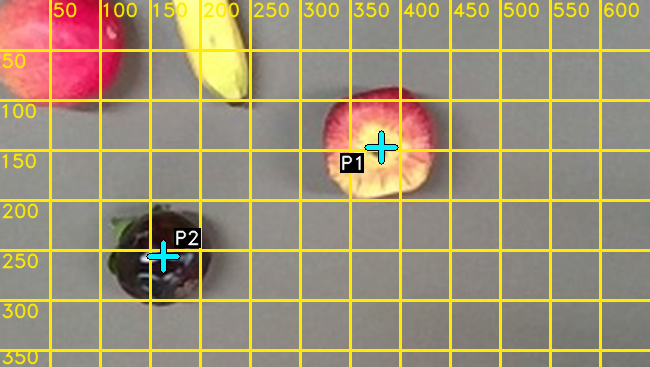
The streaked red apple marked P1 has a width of 6.5cm.
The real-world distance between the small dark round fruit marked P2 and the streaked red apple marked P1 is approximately 15.1cm.
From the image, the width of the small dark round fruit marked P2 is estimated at 6.0cm.
